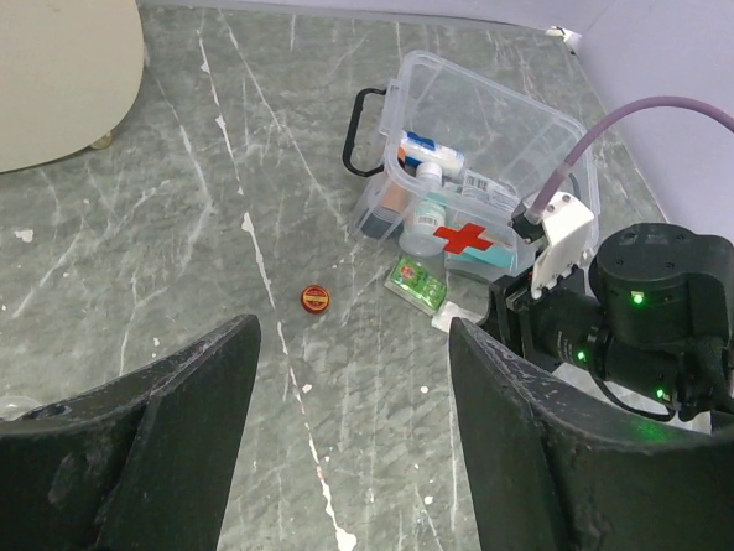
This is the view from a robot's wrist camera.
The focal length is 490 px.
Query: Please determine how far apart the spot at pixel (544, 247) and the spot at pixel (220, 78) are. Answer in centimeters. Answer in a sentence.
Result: In the real scene, the spot at pixel (544, 247) and the spot at pixel (220, 78) are separated by 38.3 centimeters, point to point.
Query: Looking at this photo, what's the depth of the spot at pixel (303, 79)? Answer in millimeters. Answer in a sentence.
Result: The distance from the camera to the spot at pixel (303, 79) is 561 millimeters.
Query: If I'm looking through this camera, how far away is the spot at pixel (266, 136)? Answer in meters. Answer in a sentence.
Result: The camera sees the spot at pixel (266, 136) at a depth of 0.511 meters.
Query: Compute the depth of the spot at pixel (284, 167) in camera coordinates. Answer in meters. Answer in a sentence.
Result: From the lens, the spot at pixel (284, 167) is about 0.503 meters away.
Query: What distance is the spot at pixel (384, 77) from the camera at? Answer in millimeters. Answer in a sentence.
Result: The z-distance from the camera to the spot at pixel (384, 77) is 611 millimeters.
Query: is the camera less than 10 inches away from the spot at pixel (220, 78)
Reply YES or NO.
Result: NO
